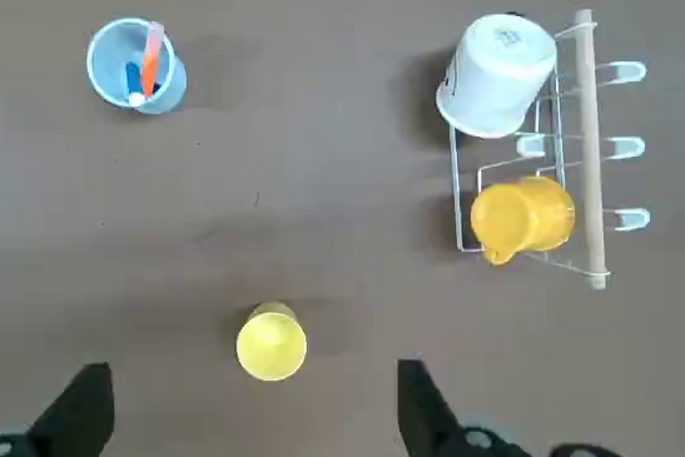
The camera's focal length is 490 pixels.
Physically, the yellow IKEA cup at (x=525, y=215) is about 4 inches in length.
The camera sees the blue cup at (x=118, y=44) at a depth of 20 inches.
